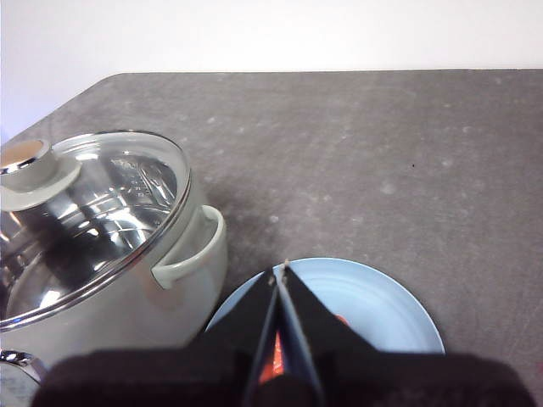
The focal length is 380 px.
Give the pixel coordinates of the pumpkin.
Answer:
[277,367]

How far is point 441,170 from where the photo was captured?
1.576 feet

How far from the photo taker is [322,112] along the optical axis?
0.648 m

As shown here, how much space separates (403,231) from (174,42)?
2.340 ft

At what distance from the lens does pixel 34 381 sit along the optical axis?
10.81 inches

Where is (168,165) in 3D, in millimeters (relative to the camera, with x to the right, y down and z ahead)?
(-107, -36, 373)

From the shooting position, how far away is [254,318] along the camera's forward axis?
0.092 m

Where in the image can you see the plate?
(373, 306)

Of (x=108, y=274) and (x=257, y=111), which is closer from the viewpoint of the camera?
(x=108, y=274)

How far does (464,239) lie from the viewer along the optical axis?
39.4 centimetres

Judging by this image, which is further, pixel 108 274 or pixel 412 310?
pixel 412 310

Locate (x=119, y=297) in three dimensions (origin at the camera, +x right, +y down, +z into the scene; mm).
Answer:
(-111, 66, 269)

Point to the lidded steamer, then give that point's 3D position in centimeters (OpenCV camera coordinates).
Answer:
(94, 246), at (-20.3, 4.9, 42.6)

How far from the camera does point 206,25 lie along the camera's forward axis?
817 millimetres

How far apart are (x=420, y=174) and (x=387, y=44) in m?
0.331

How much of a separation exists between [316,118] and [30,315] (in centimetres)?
49.7

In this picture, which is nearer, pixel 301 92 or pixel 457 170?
pixel 457 170

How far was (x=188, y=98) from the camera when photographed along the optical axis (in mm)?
795

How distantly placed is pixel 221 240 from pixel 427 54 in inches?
22.61

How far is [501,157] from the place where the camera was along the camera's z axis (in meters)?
0.477
